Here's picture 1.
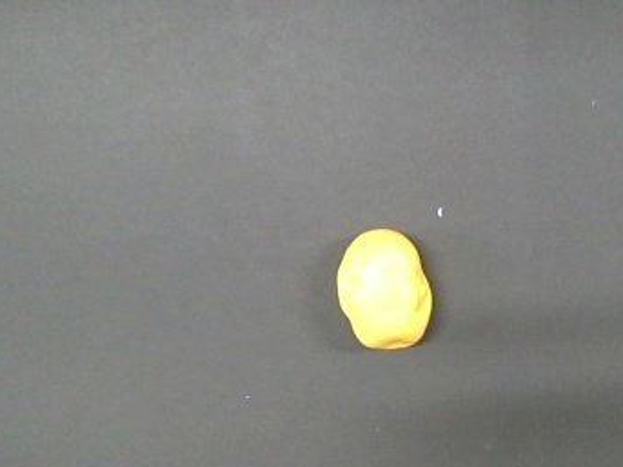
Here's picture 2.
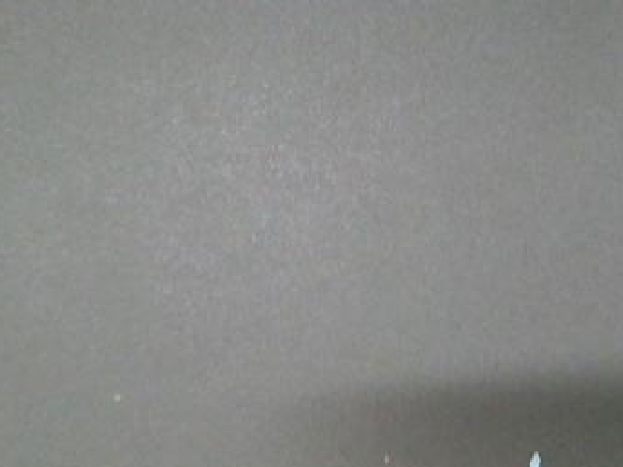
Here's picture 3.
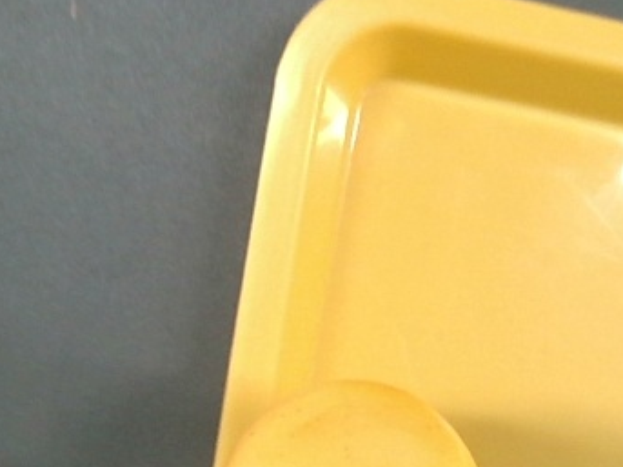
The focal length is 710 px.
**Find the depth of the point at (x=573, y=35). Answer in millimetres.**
That's 211 millimeters.

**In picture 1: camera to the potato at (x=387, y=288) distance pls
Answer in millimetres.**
I'd estimate 511 millimeters.

